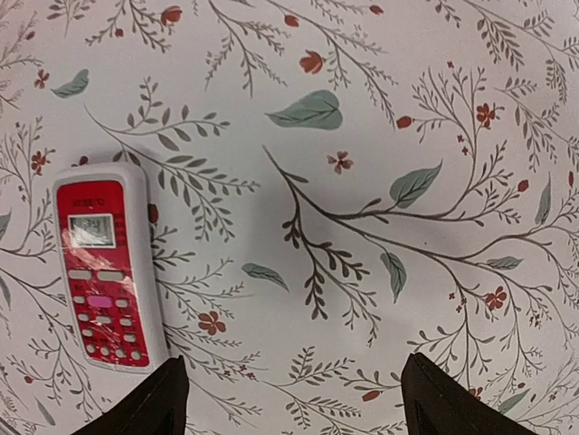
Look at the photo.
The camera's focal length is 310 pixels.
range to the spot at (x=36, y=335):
14.8 cm
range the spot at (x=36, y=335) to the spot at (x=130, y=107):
16.4 cm
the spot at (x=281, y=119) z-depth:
13.7 cm
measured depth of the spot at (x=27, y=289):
14.4 cm
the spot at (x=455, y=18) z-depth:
13.1 cm
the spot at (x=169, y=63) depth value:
13.1 cm
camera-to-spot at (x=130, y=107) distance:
13.3 cm
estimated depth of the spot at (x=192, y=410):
15.6 cm
